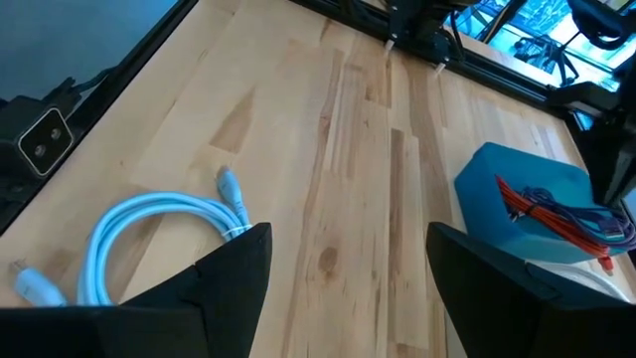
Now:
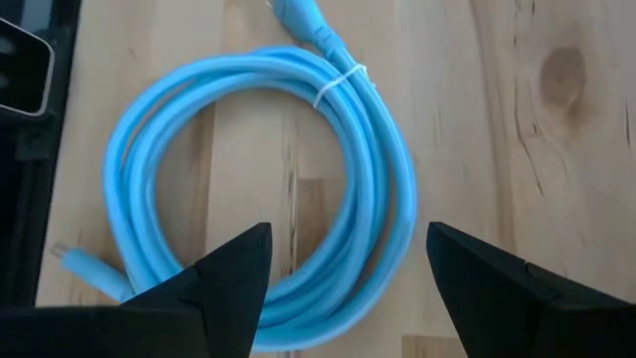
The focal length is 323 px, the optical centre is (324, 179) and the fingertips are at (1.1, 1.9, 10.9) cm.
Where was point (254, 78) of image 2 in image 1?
[197, 210]
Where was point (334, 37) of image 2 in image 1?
[243, 208]
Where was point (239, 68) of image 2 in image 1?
[194, 204]
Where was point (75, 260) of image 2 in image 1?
[34, 276]
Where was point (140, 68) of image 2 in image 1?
[125, 175]
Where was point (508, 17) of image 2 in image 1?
[315, 227]
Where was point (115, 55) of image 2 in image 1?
[109, 160]
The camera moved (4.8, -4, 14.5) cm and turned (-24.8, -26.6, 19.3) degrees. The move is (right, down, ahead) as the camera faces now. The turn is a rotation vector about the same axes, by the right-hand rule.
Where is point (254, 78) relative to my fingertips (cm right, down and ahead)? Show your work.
Match in image 1: (197, 210)
Lens distortion: small
Without the rotation = (197, 210) rotated by (24.8, 26.6, -19.3) degrees = (344, 83)
Shift in x = 344 - 254 = 90 px
Pixels from centre = 344 - 324 = 20 px
Depth = (focal length * move right - pixels from centre * move ahead) / shift = (323 * 4.8 - 20 * 14.5) / 90 = (1550.4 - 290) / 90 = 1260.4 / 90 = 14.0 cm
Right of the camera = (x - centre x) * depth / focal length = (254 - 324) * 14.0 / 323 = -3.0 cm
Down from the camera = (y - centre y) * depth / focal length = (78 - 179) * 14.0 / 323 = -4.4 cm
Offset = (right, down, depth) - fingertips = (-3.0, -4.4, 14.0) - (1.1, 1.9, 10.9) = (-4.1, -6.3, 3.1) cm
Would the fingertips close on that exact spot? no
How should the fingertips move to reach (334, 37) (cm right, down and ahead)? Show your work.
Match in image 1: (243, 208)
Lens distortion: small
Without the rotation = (243, 208) rotated by (24.8, 26.6, -19.3) degrees = (385, 64)
Shift in x = 385 - 334 = 51 px
Pixels from centre = 385 - 324 = 61 px
Depth = (focal length * move right - pixels from centre * move ahead) / shift = (323 * 4.8 - 61 * 14.5) / 51 = (1550.4 - 884.5) / 51 = 665.9 / 51 = 13.1 cm
Right of the camera = (x - centre x) * depth / focal length = (334 - 324) * 13.1 / 323 = 0.4 cm
Down from the camera = (y - centre y) * depth / focal length = (37 - 179) * 13.1 / 323 = -5.8 cm
Offset = (right, down, depth) - fingertips = (0.4, -5.8, 13.1) - (1.1, 1.9, 10.9) = (-0.7, -7.7, 2.2) cm
Would the fingertips close on that exact spot? no
